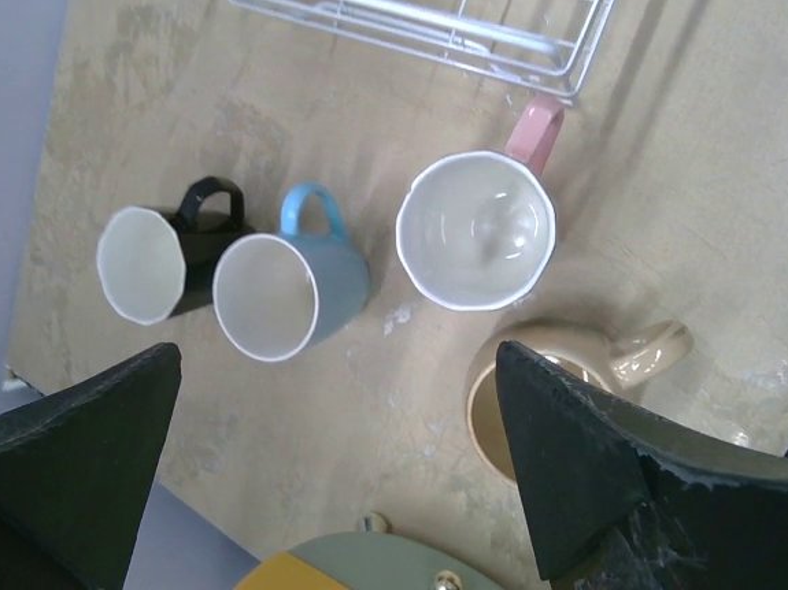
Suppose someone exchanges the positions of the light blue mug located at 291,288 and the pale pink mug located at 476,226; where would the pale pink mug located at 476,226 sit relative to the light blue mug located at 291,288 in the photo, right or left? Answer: left
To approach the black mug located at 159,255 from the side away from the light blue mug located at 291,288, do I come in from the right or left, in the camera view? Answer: left
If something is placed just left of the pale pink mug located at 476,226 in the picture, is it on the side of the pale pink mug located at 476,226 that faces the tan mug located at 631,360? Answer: no
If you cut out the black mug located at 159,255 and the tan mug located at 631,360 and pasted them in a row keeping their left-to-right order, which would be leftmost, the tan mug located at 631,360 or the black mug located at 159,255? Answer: the black mug
